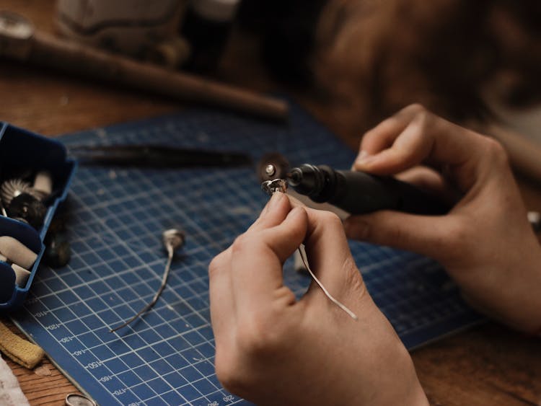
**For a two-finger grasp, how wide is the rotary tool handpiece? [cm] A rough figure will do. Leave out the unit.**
2

